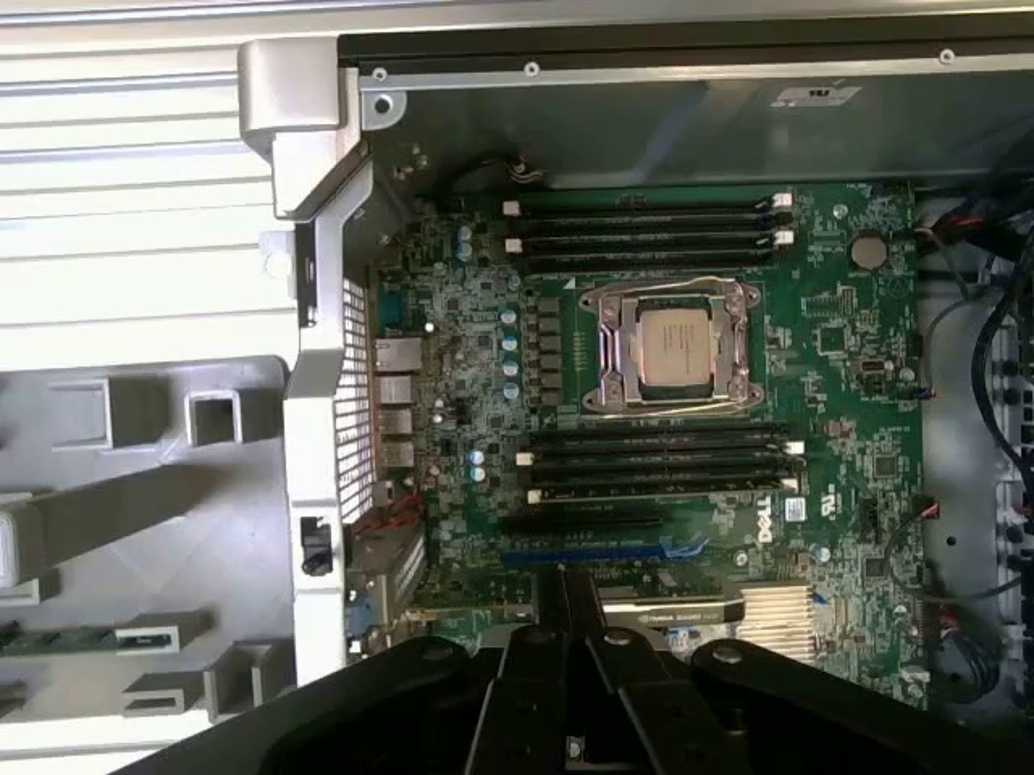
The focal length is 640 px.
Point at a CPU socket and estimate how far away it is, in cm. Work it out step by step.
Pixel: (672, 335)
Opposite edges: (600, 349), (746, 344)
Apparent size = sqrt((746 - 600)**2 + (349 - 344)**2) = 146 px
True size ~ 8.2 cm
Distance = focal length * true size / apparent size = 640 * 8.2 / 146 = 35.9 cm
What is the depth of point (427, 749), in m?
0.096
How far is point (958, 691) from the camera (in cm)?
35.8
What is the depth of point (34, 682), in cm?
37.2
